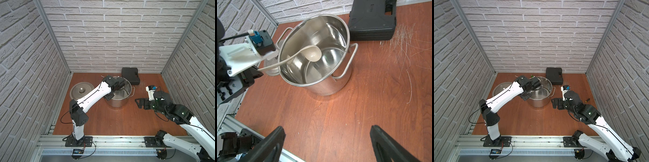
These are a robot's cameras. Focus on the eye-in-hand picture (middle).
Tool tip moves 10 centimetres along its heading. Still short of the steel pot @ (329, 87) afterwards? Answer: yes
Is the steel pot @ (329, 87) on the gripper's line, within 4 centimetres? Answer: no
